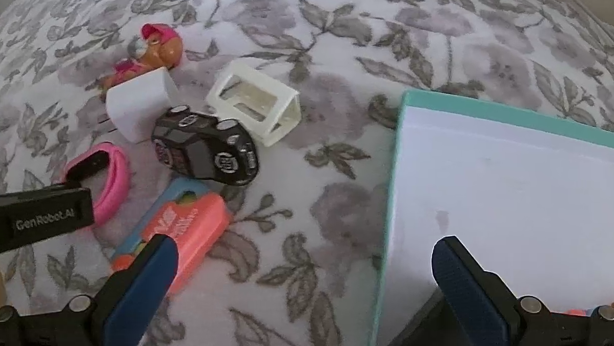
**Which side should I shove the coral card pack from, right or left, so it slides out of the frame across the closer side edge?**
right

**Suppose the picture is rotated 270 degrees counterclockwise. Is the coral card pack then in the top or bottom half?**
top

